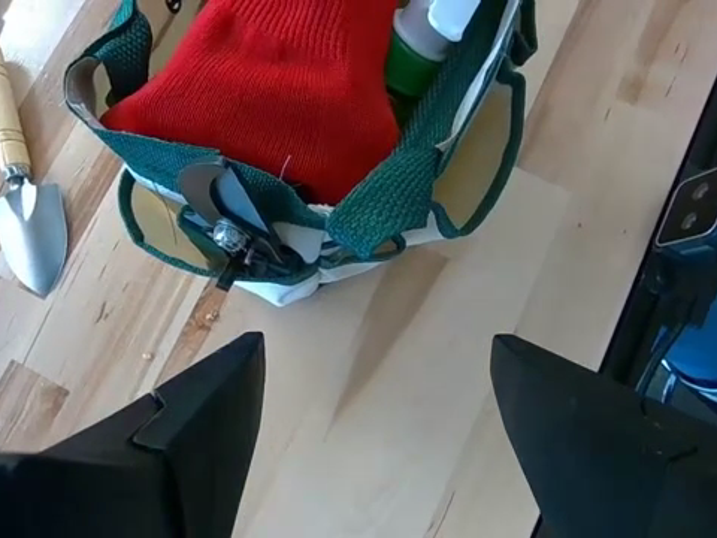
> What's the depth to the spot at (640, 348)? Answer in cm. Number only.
29
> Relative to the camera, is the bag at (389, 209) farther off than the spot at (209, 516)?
Yes.
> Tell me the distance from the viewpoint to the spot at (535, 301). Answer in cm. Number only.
29
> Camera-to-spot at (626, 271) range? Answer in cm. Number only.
30
